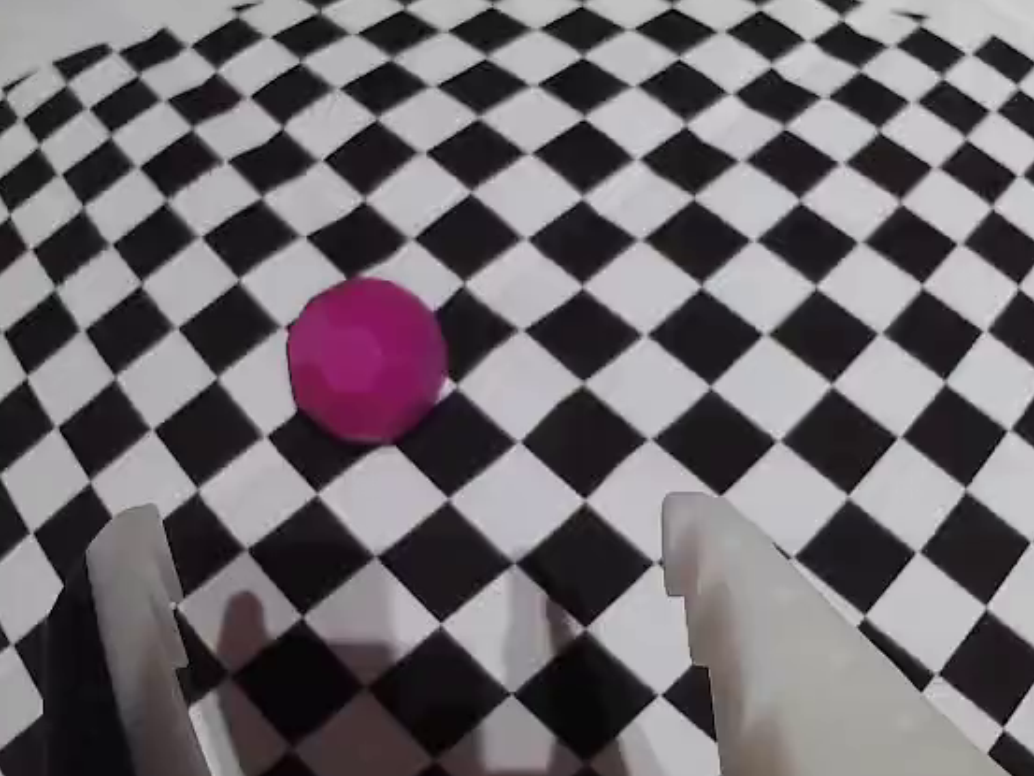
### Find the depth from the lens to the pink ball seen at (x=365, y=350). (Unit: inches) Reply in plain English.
Relative to the camera, the pink ball seen at (x=365, y=350) sits at a depth of 7.8 inches.

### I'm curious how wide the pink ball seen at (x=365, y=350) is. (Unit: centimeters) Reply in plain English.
A grasp on the pink ball seen at (x=365, y=350) requires a jaw opening of about 3.2 centimeters.

